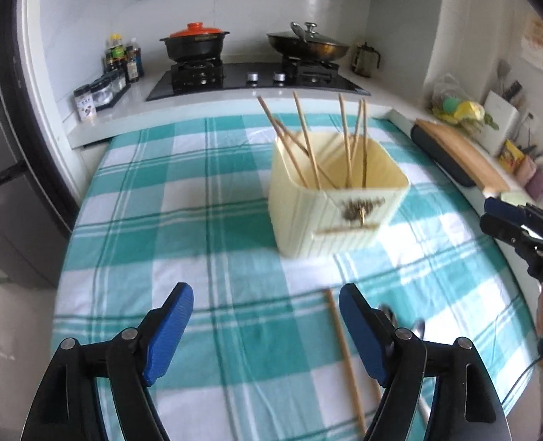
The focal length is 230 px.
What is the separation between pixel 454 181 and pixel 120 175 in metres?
0.81

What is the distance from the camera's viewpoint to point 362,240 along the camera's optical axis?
31.2 centimetres

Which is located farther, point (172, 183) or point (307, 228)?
point (172, 183)

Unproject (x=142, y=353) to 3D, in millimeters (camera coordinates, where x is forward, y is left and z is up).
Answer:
(63, 45, -47)

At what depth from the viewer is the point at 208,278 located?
0.948 feet

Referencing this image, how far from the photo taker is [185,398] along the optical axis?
0.19 meters

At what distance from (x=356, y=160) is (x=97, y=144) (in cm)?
68.0

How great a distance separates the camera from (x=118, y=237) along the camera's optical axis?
1.037ft

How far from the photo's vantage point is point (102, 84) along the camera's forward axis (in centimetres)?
49.0

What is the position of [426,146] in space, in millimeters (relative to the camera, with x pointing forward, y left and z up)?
(543, -449, 215)

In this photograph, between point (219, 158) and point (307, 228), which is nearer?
point (307, 228)

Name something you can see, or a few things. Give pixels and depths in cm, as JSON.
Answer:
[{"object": "green checked cloth", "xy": [191, 209], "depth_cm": 36.5}, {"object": "cream holder box", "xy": [327, 217], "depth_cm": 25.6}]

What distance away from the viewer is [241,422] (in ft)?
0.58

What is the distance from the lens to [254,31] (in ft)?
2.70

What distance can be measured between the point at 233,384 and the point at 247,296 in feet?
0.37

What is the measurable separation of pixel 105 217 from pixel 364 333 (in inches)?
16.72

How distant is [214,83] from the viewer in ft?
2.11

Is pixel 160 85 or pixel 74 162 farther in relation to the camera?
pixel 160 85
